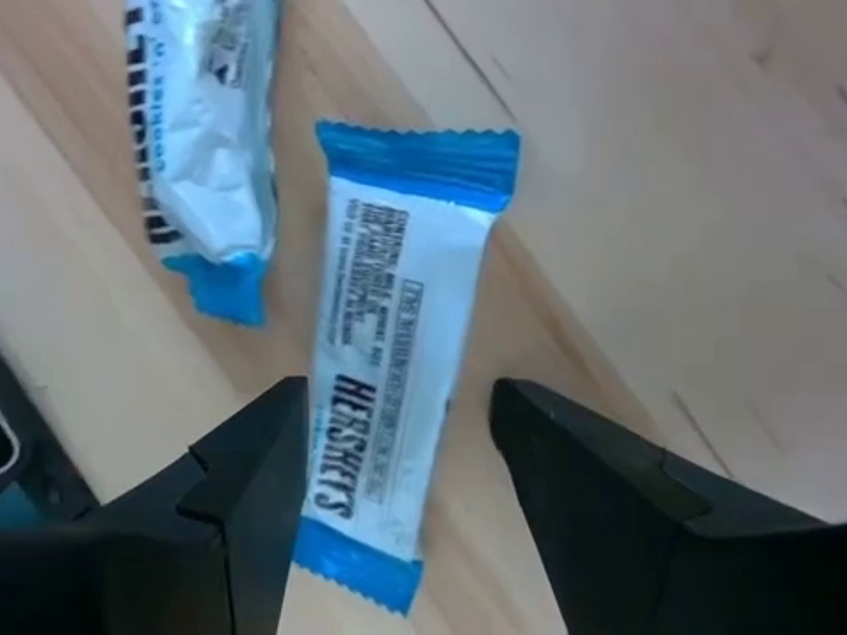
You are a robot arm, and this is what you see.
claw alignment to the blue-and-white candy bar near [392, 358]:
0.6 cm to the left, 1.2 cm up.
